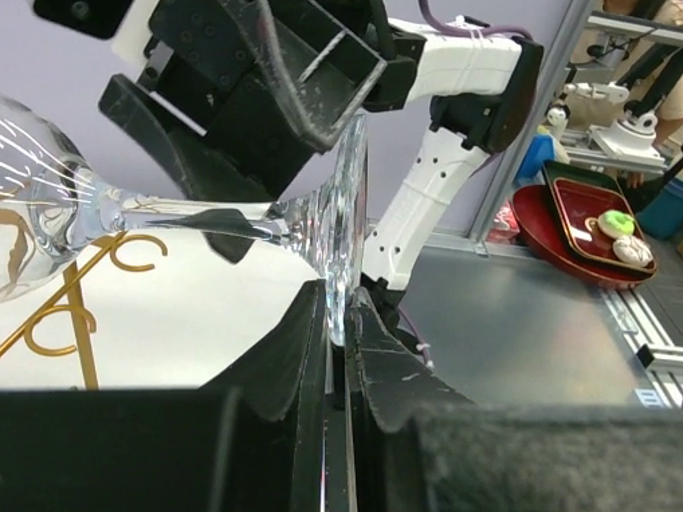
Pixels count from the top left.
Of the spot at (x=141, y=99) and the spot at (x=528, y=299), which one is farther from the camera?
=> spot at (x=528, y=299)
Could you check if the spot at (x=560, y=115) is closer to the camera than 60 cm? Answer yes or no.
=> no
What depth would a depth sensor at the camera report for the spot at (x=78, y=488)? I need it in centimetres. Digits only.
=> 3.1
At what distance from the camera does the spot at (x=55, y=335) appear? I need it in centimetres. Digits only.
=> 66.4
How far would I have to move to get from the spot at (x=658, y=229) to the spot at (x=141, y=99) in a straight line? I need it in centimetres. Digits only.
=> 303.3
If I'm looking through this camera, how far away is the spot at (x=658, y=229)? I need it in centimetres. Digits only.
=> 273.1
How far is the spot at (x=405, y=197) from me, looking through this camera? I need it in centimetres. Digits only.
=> 61.3
